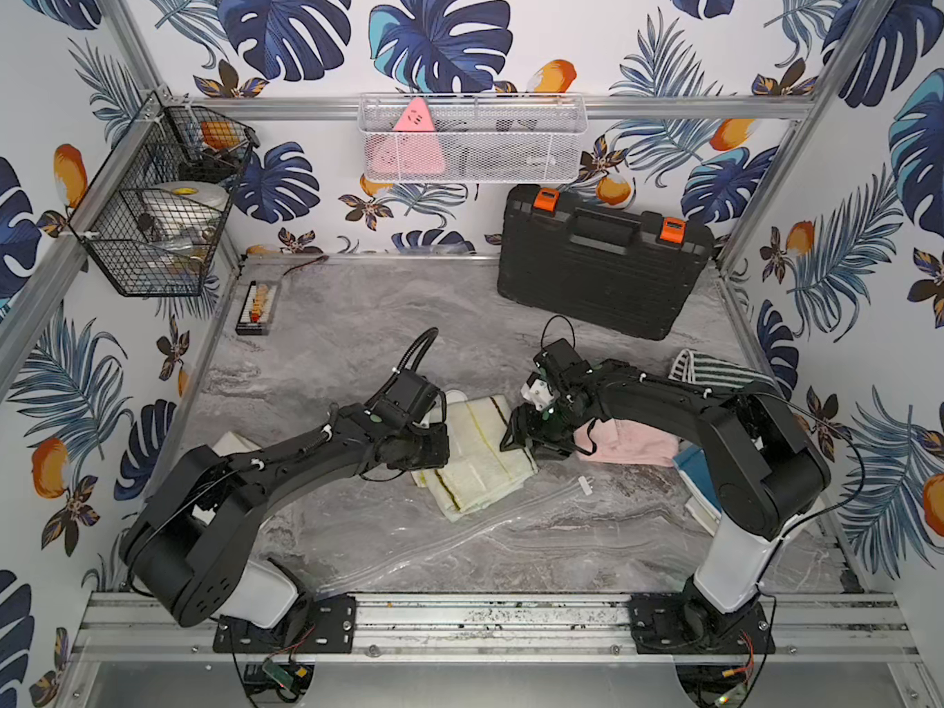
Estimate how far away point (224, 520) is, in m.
0.439
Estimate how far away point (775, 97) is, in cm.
94.8
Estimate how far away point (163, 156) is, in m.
0.987
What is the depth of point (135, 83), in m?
0.896
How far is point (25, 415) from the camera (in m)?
0.659
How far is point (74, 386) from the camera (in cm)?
75.1
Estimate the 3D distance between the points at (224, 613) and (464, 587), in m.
0.379
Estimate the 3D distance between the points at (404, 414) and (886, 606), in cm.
79.4
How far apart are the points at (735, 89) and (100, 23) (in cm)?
108.0
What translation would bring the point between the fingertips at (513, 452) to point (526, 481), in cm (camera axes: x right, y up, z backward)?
1.7, -4.0, 3.4
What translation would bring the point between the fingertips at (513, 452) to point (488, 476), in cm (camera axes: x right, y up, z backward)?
-4.8, -2.9, 4.5
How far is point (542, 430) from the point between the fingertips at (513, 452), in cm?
11.0
